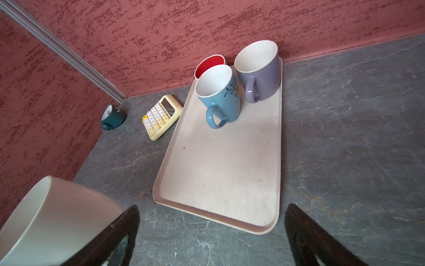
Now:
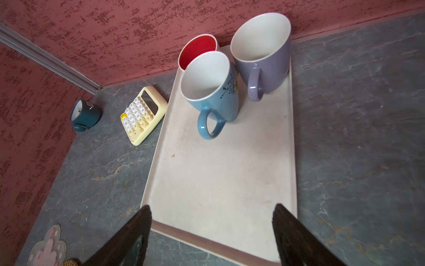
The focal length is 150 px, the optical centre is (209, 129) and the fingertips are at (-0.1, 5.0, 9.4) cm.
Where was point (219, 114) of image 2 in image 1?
[223, 111]
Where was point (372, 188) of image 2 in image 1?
[340, 167]
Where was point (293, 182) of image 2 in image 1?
[279, 165]
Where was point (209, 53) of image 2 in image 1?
[217, 66]
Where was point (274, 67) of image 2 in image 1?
[266, 77]
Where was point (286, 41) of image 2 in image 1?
[274, 58]
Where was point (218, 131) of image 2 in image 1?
[222, 124]
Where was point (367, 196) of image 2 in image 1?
[336, 174]
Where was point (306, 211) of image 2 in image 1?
[288, 186]
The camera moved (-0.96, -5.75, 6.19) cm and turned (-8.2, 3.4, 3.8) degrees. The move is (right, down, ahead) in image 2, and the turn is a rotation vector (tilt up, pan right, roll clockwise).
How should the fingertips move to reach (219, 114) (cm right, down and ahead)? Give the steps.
Match in image 1: (223, 111)
Lens distortion: small
Without the rotation = (223, 111) rotated by (8.2, -3.4, -3.8) degrees = (212, 88)
Disparity in y = 88 - 114 = -26 px
Pixels from centre = 88 - 129 = -41 px
Depth = (focal length · move down - pixels from centre · move ahead) / disparity = (150 · (-5.75) - (-41) · 6.19) / (-26) = (-862.5 - (-253.79)) / (-26) = -608.71 / (-26) = 23.4 cm
Right of the camera ≈ 1.5 cm
Down from the camera ≈ -2.2 cm
Offset = (right, down, depth) - fingertips = (1.5, -2.2, 23.4) - (-0.1, 5.0, 9.4) = (1.6, -7.2, 14.0) cm
Between the fingers? no
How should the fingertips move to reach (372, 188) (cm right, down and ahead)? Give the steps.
Match in image 1: (340, 167)
Lens distortion: small
Without the rotation = (340, 167) rotated by (8.2, -3.4, -3.8) degrees = (324, 136)
Disparity in y = 136 - 188 = -52 px
Pixels from centre = 136 - 129 = 7 px
Depth = (focal length · move down - pixels from centre · move ahead) / disparity = (150 · (-5.75) - 7 · 6.19) / (-52) = (-862.5 - 43.33) / (-52) = -905.83 / (-52) = 17.4 cm
Right of the camera ≈ 19.0 cm
Down from the camera ≈ 6.5 cm
Offset = (right, down, depth) - fingertips = (19.0, 6.5, 17.4) - (-0.1, 5.0, 9.4) = (19.1, 1.5, 8.0) cm
Between the fingers? no
